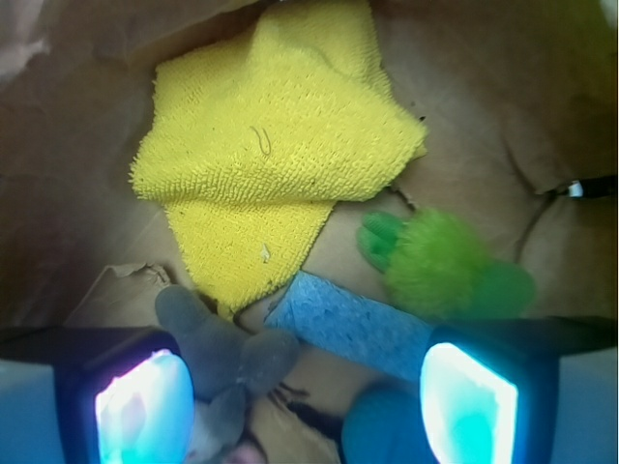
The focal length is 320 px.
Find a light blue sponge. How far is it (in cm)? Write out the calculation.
Location: (346, 324)
Edges: (339, 355), (362, 297)
Apparent size = √((362 − 339)² + (355 − 297)²) = 62 px
Physical size ≈ 2.5 cm
Depth = focal length × physical size ÷ apparent size = 320 × 2.5 ÷ 62 = 12.9 cm
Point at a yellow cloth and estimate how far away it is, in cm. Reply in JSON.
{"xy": [280, 123], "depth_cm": 12.1}
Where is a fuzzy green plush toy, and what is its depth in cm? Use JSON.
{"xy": [439, 268], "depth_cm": 12.0}
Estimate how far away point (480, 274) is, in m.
0.121
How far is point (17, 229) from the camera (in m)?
0.123
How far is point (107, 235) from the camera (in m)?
0.150
